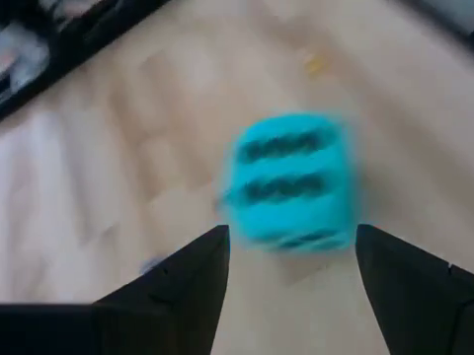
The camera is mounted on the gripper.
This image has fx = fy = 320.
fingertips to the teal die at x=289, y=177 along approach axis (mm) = 87
